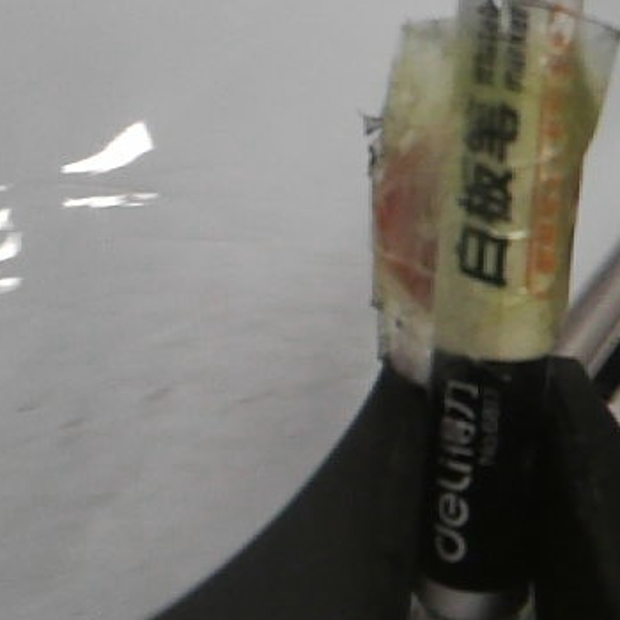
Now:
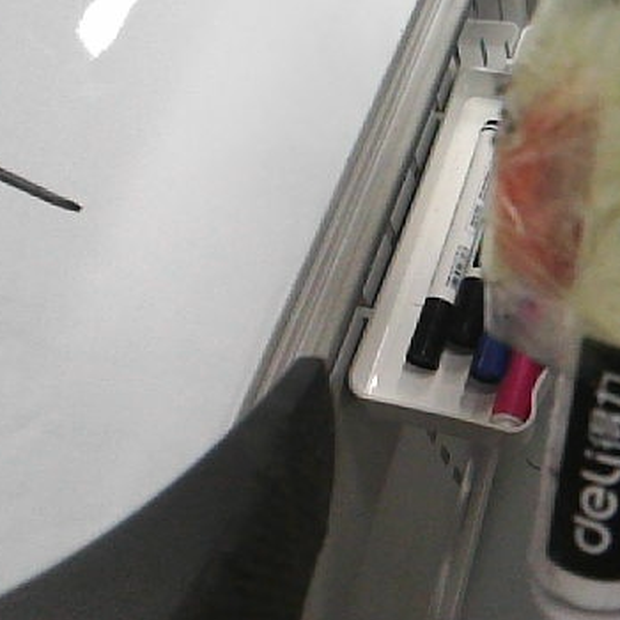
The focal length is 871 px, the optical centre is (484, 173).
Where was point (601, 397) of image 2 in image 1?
moved
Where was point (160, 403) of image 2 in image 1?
hidden
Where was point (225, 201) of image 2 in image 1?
hidden
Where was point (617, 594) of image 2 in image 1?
moved
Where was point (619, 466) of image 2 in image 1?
moved
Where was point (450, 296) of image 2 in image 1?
out of view
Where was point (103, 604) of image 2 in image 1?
on the gripper
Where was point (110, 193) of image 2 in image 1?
hidden
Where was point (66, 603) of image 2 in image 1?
on the gripper
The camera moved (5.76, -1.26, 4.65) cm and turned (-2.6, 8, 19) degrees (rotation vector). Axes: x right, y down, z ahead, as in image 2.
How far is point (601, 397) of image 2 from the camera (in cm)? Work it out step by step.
Same point in image 1: it moved, so can't triangulate
Depth ≈ 10.0 cm
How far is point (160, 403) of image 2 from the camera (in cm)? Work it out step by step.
Same point in image 1: hidden, so can't triangulate
Depth ≈ 21.2 cm
